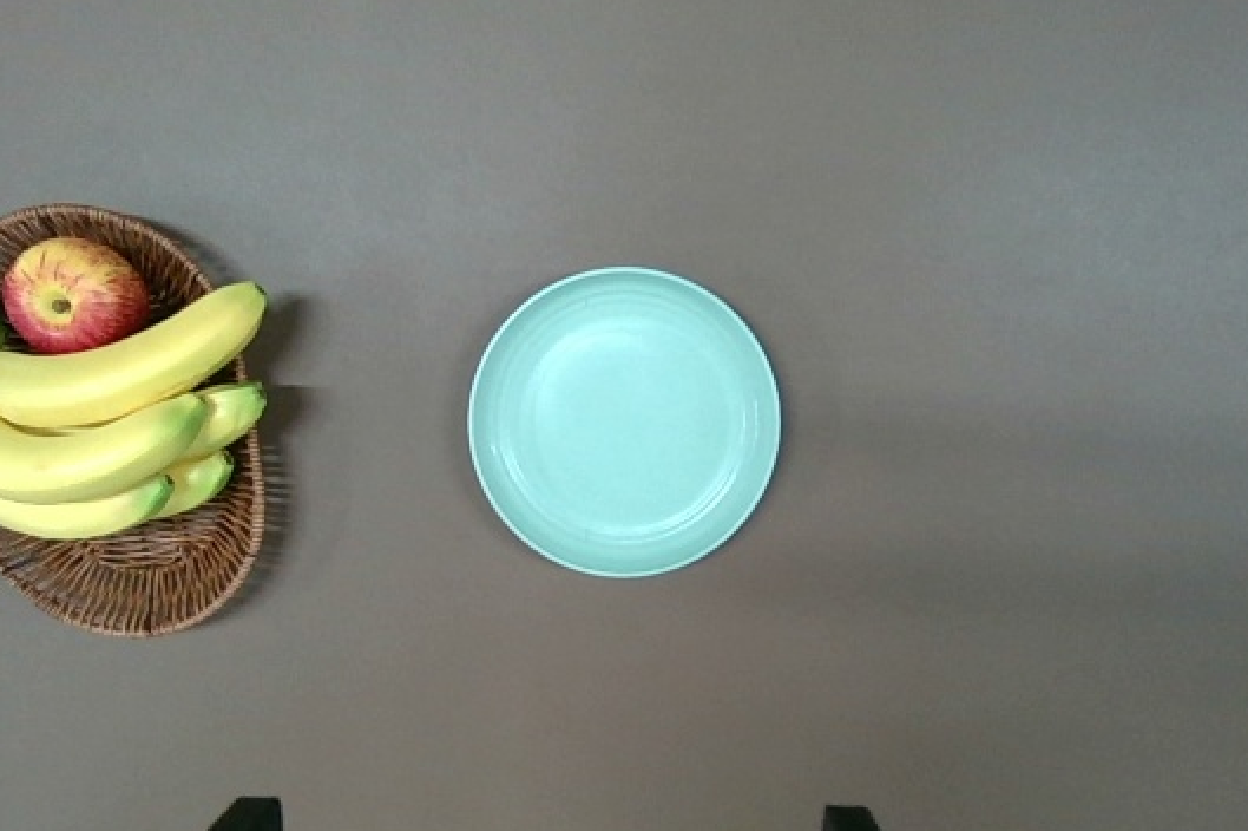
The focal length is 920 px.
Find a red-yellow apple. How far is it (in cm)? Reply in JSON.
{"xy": [71, 296], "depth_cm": 52.8}
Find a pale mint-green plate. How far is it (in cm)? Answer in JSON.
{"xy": [621, 409], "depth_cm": 60.3}
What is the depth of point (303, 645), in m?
0.652
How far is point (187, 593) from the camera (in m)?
0.625
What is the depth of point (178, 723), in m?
0.670
